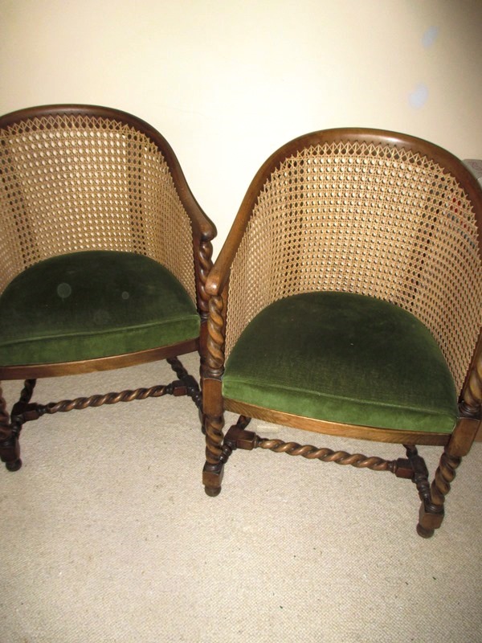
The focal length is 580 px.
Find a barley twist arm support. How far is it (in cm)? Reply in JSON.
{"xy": [204, 274], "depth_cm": 143.8}
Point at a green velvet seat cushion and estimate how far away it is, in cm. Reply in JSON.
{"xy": [343, 364], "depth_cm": 132.3}
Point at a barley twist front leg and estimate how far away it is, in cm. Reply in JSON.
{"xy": [214, 399], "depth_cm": 136.4}
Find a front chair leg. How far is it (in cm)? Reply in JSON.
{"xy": [437, 496], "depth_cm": 141.1}
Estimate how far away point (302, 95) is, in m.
1.64
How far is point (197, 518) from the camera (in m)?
1.50
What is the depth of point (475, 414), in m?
1.27
